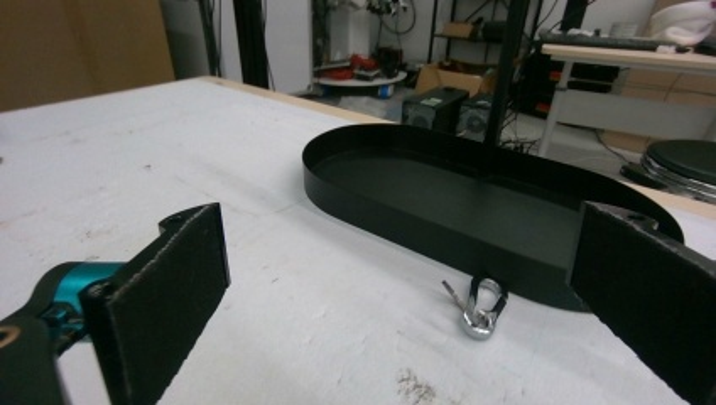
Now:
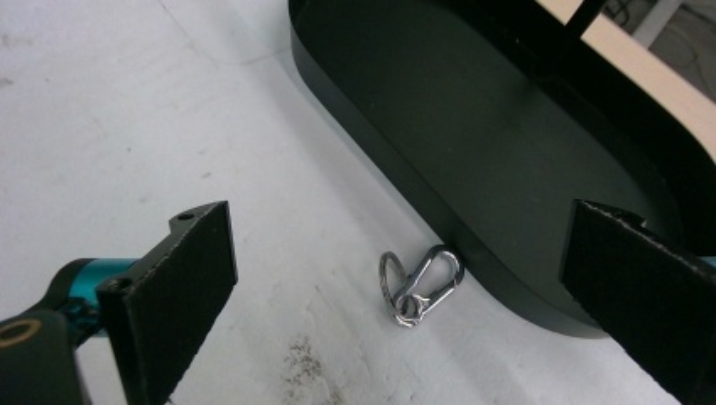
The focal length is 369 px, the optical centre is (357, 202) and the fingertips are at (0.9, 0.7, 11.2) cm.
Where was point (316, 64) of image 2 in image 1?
[336, 188]
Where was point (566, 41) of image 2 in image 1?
[488, 151]
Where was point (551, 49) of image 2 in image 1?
[481, 158]
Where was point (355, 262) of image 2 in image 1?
[419, 307]
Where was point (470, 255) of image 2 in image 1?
[503, 278]
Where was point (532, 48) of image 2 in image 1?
[469, 164]
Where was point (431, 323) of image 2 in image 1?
[504, 332]
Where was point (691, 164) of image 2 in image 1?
[623, 196]
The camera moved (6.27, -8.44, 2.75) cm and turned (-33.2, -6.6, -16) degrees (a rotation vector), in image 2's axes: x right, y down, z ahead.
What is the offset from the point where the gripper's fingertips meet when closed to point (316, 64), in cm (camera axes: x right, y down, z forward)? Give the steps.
Match in image 1: (336, 188)
Lens distortion: small
Without the rotation = (336, 188) rotated by (33.2, 6.6, 16) degrees = (420, -57)
Disparity in y = -57 - 64 = -121 px
Pixels from centre = -57 - 202 = -259 px
Depth = (focal length * move down - pixels from centre * move ahead) / disparity = (369 * (-8.44) - (-259) * 2.75) / (-121) = (-3114.36 - (-712.25)) / (-121) = -2402.11 / (-121) = 19.9 cm
Right of the camera = (x - centre x) * depth / focal length = (316 - 357) * 19.9 / 369 = -2.2 cm
Down from the camera = (y - centre y) * depth / focal length = (64 - 202) * 19.9 / 369 = -7.4 cm
Offset = (right, down, depth) - fingertips = (-2.2, -7.4, 19.9) - (0.9, 0.7, 11.2) = (-3.1, -8.1, 8.7) cm
Between the fingers? no
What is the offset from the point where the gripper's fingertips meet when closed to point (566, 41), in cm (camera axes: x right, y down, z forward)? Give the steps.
Match in image 1: (488, 151)
Lens distortion: small
Without the rotation = (488, 151) rotated by (33.2, 6.6, 16) degrees = (633, -61)
Disparity in y = -61 - 41 = -102 px
Pixels from centre = -61 - 202 = -263 px
Depth = (focal length * move down - pixels from centre * move ahead) / disparity = (369 * (-8.44) - (-263) * 2.75) / (-102) = (-3114.36 - (-723.25)) / (-102) = -2391.11 / (-102) = 23.4 cm
Right of the camera ~ 13.4 cm
Down from the camera ~ -10.3 cm
Offset = (right, down, depth) - fingertips = (13.4, -10.3, 23.4) - (0.9, 0.7, 11.2) = (12.5, -11.0, 12.2) cm
Between the fingers? no
